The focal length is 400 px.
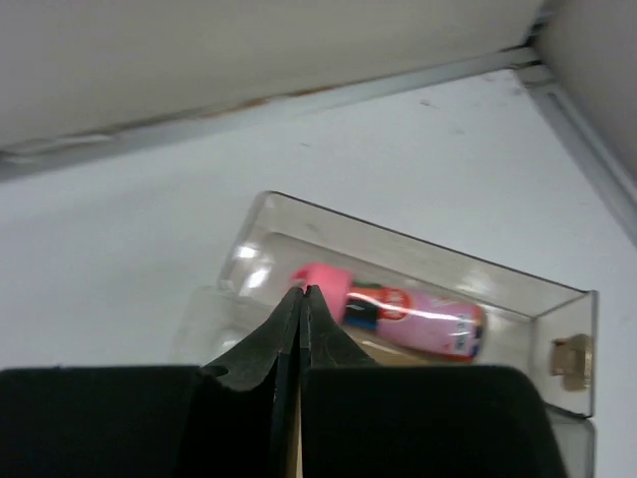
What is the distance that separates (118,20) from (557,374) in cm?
40.2

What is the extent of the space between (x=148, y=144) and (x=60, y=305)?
0.15 metres

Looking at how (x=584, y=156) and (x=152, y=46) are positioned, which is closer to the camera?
(x=152, y=46)

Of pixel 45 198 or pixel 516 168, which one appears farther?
pixel 516 168

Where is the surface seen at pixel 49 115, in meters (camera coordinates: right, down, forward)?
(-0.240, -0.110, 0.356)

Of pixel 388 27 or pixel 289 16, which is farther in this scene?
pixel 388 27

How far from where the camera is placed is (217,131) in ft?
1.23

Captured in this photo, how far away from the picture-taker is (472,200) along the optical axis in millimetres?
355

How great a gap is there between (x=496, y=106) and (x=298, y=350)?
404 millimetres

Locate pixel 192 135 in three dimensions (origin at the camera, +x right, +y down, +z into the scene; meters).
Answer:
(-0.116, -0.095, 0.369)

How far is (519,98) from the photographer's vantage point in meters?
0.42

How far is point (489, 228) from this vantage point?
34.4cm

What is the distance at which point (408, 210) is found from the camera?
1.133 ft

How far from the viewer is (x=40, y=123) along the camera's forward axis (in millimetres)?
359

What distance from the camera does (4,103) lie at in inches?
13.15

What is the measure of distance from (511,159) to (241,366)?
1.232 feet

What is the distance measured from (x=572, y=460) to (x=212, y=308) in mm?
243

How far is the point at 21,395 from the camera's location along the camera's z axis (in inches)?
1.28

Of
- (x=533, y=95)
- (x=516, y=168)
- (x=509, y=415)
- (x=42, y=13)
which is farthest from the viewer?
(x=533, y=95)

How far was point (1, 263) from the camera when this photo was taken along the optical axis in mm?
301

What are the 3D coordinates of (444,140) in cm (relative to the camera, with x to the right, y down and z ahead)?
(12.0, -9.4, 38.3)

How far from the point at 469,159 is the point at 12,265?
1.287 ft

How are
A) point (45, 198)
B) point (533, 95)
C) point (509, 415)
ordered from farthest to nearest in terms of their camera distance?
point (533, 95), point (45, 198), point (509, 415)
